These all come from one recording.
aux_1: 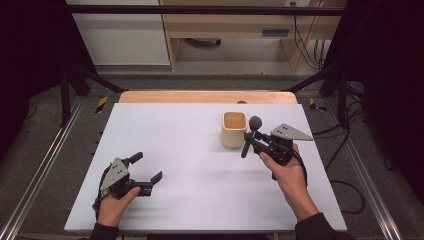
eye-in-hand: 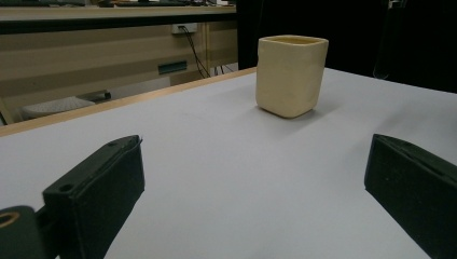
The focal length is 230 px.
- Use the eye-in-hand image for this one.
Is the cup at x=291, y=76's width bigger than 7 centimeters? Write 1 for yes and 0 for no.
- 1
